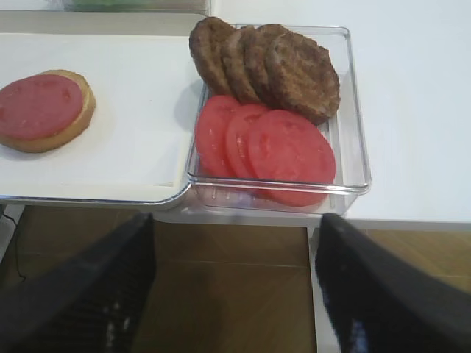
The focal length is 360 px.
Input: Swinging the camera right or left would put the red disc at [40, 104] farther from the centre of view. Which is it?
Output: right
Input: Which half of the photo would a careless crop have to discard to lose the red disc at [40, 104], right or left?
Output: left
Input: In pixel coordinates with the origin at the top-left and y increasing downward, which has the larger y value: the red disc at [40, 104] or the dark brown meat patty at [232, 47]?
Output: the red disc
